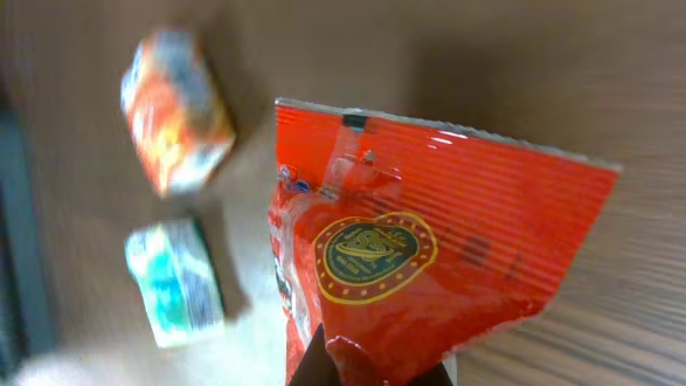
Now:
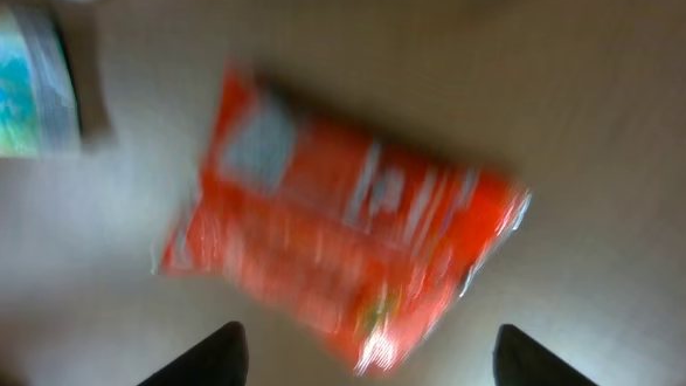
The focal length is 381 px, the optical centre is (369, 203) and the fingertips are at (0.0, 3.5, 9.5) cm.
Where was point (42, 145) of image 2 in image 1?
[190, 328]
